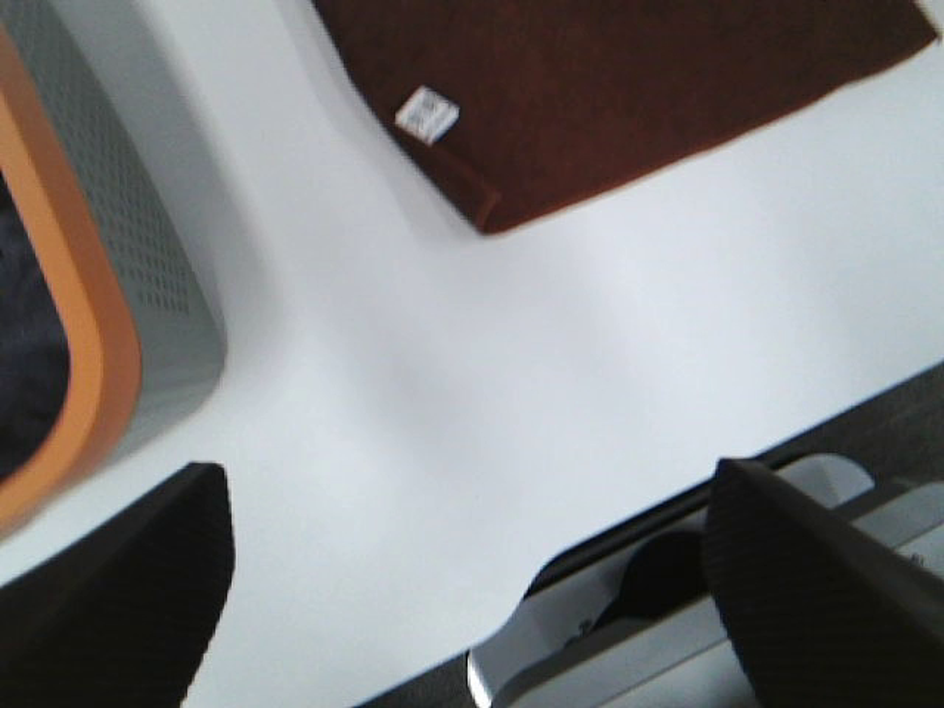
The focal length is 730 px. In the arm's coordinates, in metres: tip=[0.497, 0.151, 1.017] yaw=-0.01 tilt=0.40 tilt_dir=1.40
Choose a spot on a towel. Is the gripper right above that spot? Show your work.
Towel: pixel (620, 89)
Where the gripper would land: (422, 395)
Error right in the image ≈ 0.113 m
Error up in the image ≈ 0.182 m
Image right, in the arm's axes = (cos(yaw), sin(yaw)) = (cos(-0.01), sin(-0.01)) = (1.000, -0.010)
Image up, in the arm's axes = (-sin(yaw), cos(yaw)) = (0.010, 1.000)
Move = error right × image right + error up × image up = 0.113 × (1.000, -0.010) + 0.182 × (0.010, 1.000) = (0.115, 0.181) m
Target = tip + move = (0.497, 0.151) + (0.115, 0.181) = (0.612, 0.332) m
Distance to move = √(0.115² + 0.181²) = 0.214 m
Lined up (within 0.02 m)? 0.214 ≥ 0.02, so no
